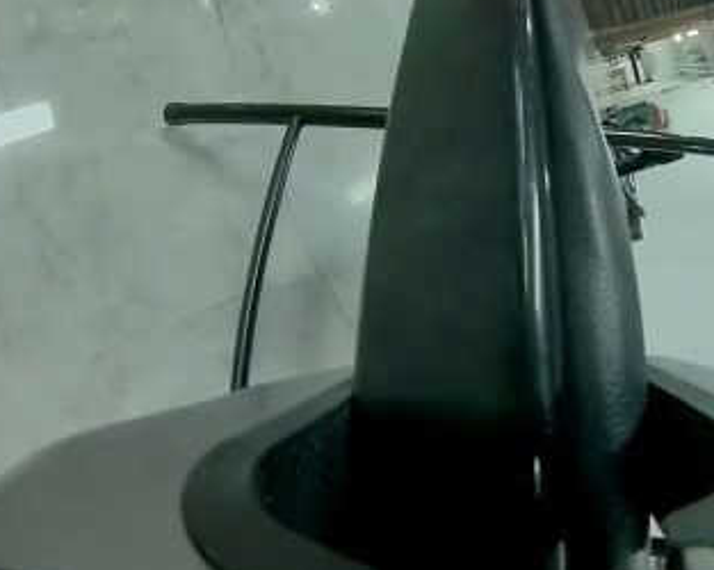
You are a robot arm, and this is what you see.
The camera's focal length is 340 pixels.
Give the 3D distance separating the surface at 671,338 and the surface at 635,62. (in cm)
436.6
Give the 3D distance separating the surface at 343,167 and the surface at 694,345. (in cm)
127.5
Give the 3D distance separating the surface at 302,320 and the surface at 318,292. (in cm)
4.8
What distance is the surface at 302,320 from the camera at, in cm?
54.3
